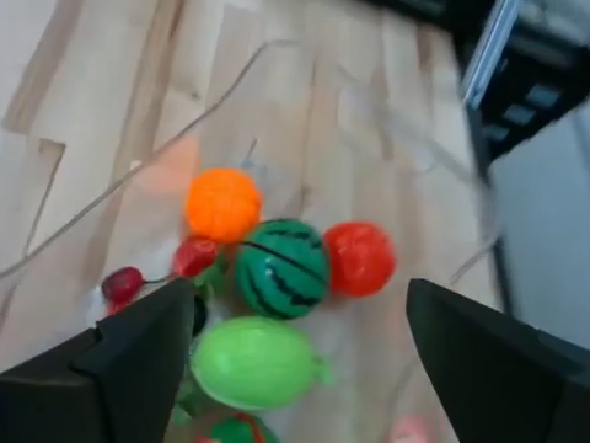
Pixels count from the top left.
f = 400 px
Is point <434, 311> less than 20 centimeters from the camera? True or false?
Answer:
true
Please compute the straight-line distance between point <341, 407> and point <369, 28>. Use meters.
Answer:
0.391 meters
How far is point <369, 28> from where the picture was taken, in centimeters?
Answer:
45.2 centimeters
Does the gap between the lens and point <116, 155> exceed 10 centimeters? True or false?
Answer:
true
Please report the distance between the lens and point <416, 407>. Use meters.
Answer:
0.285 meters
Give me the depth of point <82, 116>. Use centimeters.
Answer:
27.8 centimeters
